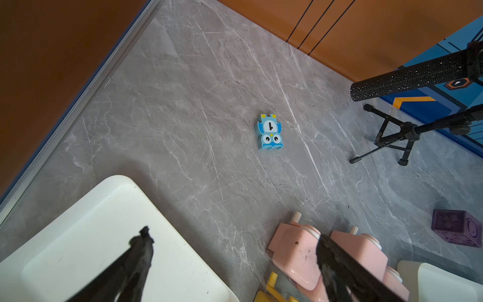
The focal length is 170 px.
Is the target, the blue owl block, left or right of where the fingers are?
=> right
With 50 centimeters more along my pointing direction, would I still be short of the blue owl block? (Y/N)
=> N.
